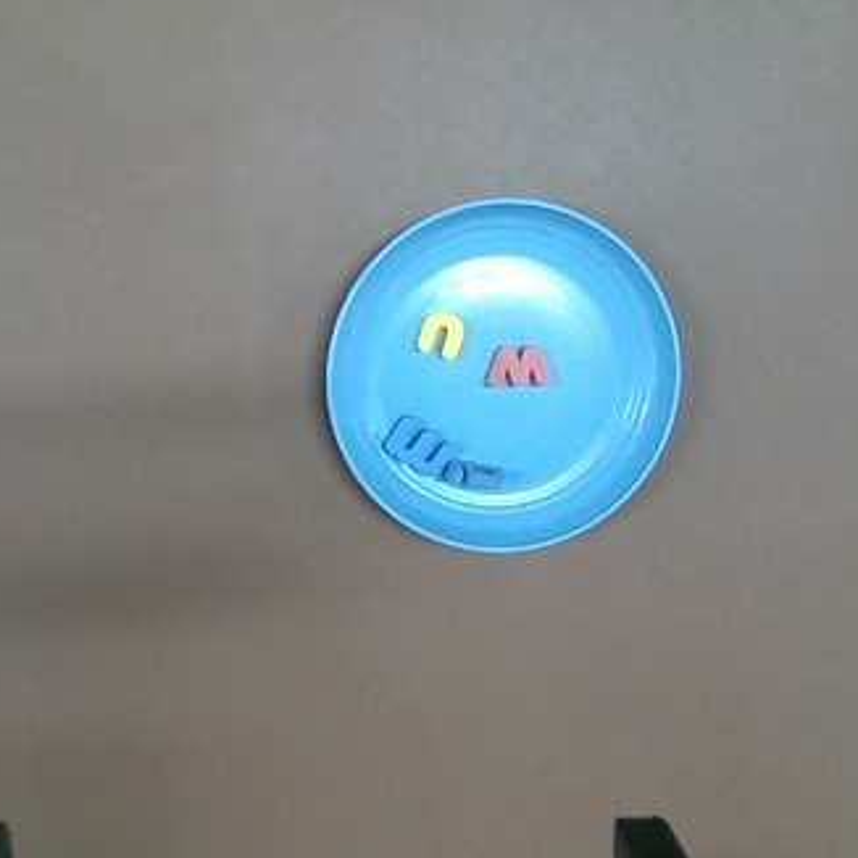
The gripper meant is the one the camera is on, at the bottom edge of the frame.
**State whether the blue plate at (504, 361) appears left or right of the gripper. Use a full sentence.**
In the photo, the blue plate at (504, 361) is found to the right of the gripper.

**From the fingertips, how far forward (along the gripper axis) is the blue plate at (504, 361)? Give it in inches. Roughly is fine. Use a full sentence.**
Moving straight along its axis, the tool tip reaches the level of the blue plate at (504, 361) after 17 inches.

